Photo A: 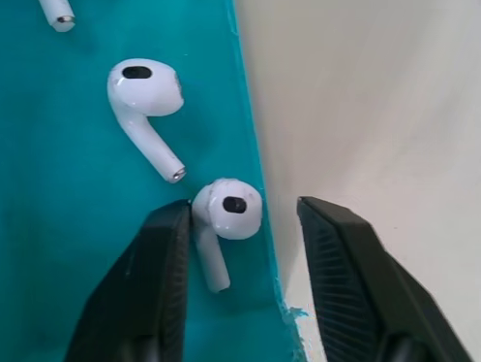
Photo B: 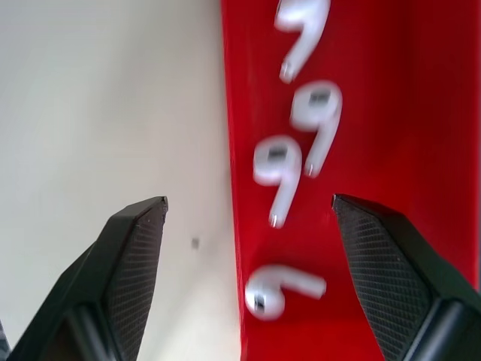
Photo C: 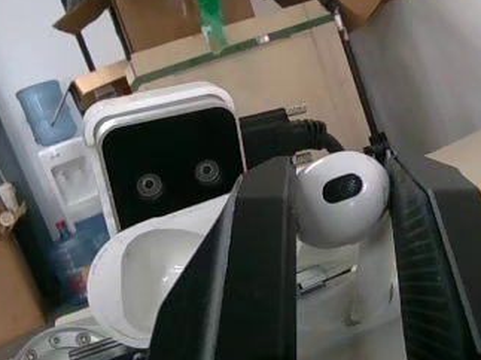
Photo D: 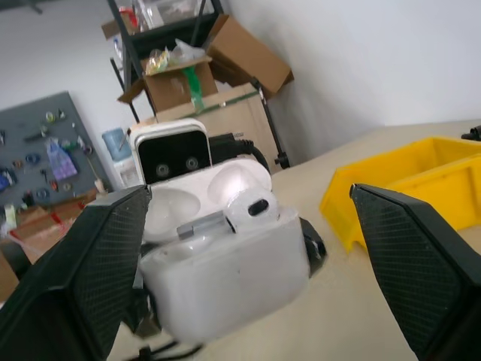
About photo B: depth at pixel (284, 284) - 121 millimeters
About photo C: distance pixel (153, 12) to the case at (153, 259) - 958 millimeters
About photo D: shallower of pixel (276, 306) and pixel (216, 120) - Pixel (276, 306)
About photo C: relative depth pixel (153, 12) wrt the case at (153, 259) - 893 millimeters
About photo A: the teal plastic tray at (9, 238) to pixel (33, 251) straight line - 7 millimeters
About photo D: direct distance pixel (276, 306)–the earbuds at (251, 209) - 31 millimeters
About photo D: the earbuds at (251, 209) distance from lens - 93 millimeters
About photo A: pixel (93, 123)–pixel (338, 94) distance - 68 millimeters
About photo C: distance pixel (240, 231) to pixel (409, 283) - 25 millimeters
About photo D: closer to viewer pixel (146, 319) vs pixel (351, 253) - Pixel (146, 319)
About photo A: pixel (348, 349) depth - 69 millimeters
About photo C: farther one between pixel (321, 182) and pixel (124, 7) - Pixel (124, 7)
